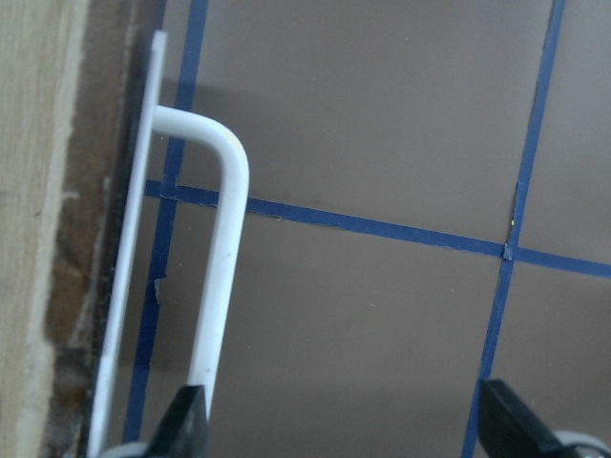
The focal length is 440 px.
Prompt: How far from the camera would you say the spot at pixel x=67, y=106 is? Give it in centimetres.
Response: The camera is 9.9 centimetres from the spot at pixel x=67, y=106.

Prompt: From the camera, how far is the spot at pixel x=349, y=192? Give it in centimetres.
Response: It's about 29.3 centimetres away.

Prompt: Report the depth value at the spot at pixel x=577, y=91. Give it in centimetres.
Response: The spot at pixel x=577, y=91 sits about 31.8 centimetres away.

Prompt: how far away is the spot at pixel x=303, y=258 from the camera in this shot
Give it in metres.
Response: It's 0.291 metres away.

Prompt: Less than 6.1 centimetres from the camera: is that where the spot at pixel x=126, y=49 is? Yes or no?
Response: no

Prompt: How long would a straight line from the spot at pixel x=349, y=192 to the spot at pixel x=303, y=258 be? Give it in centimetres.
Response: They're about 5.4 centimetres apart.

